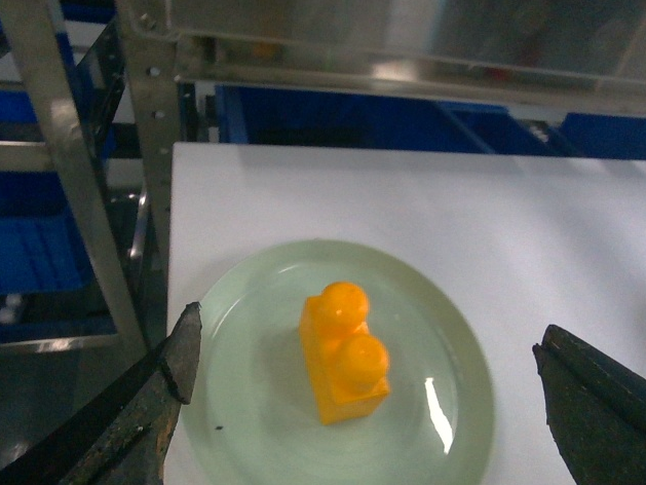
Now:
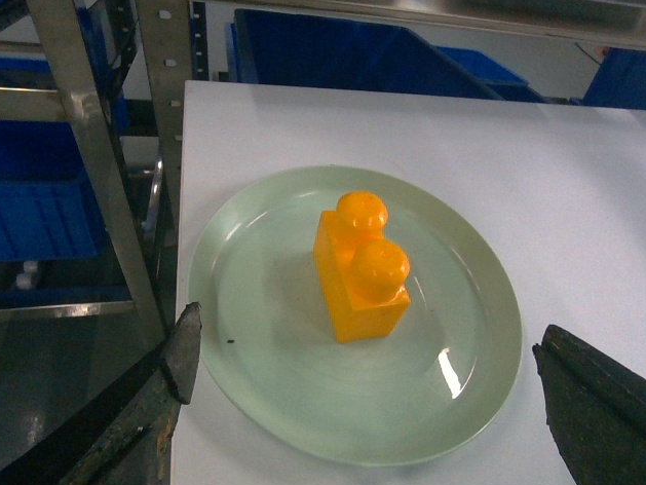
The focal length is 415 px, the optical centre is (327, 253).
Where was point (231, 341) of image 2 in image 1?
[219, 428]
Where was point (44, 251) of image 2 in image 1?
[28, 284]
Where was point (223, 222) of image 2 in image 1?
[211, 305]
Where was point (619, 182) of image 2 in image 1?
[590, 237]
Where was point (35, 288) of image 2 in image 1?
[18, 322]
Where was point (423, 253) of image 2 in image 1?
[404, 324]
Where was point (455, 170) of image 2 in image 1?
[435, 231]
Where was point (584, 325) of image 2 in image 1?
hidden
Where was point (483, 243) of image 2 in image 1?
[460, 316]
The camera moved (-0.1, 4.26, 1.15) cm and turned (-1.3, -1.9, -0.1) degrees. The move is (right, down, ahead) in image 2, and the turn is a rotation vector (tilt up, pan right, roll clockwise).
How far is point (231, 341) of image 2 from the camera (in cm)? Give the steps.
In image 1: (219, 428)
Lens distortion: small
Without the rotation = (219, 428) rotated by (1.3, 1.9, 0.1) degrees = (234, 415)
Parallax in y = 415 - 341 = 74 px
Pixels from centre = 415 - 253 = 162 px
Depth = (focal length * move down - pixels from centre * move ahead) / parallax = (415 * 4.26 - 162 * 1.15) / 74 = (1767.9 - 186.3) / 74 = 1581.6 / 74 = 21.4 cm
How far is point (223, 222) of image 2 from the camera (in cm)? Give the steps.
In image 1: (211, 305)
Lens distortion: small
Without the rotation = (211, 305) rotated by (1.3, 1.9, 0.1) degrees = (226, 295)
Parallax in y = 295 - 222 = 73 px
Pixels from centre = 295 - 253 = 42 px
Depth = (focal length * move down - pixels from centre * move ahead) / parallax = (415 * 4.26 - 42 * 1.15) / 73 = (1767.9 - 48.3) / 73 = 1719.6 / 73 = 23.6 cm
